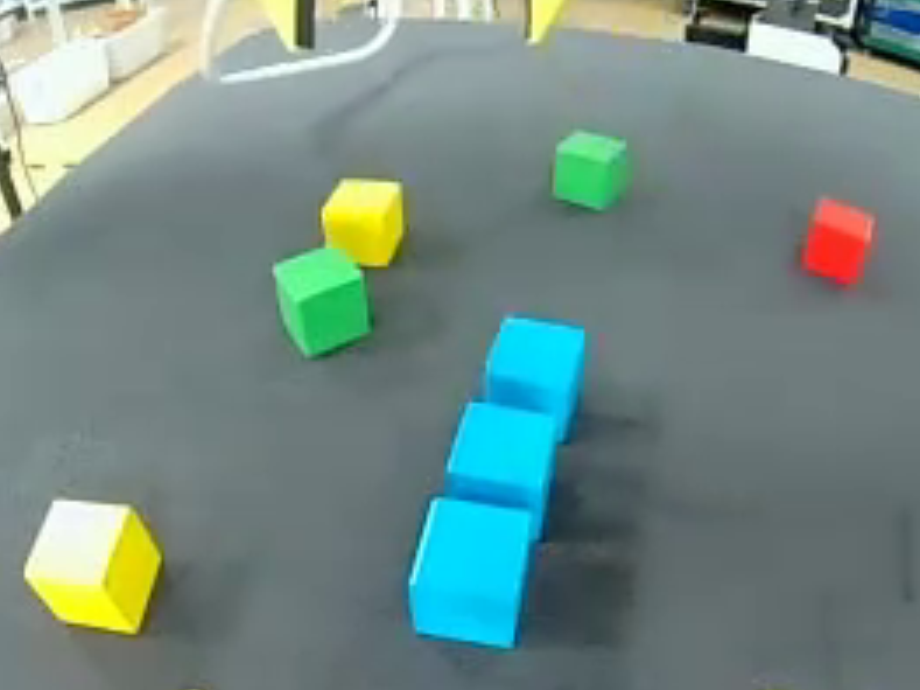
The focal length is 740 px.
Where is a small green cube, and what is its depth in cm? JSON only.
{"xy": [592, 159], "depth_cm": 36.1}
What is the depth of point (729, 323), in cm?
31.9
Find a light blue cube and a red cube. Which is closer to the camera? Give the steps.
Light blue cube: at (473, 551), depth ≈ 20.1 cm
Red cube: at (841, 236), depth ≈ 32.9 cm
Depths: 20.1 < 32.9
Answer: light blue cube
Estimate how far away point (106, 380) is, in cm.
28.5
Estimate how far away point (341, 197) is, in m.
0.326
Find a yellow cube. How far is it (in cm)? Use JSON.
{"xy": [92, 562], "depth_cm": 19.1}
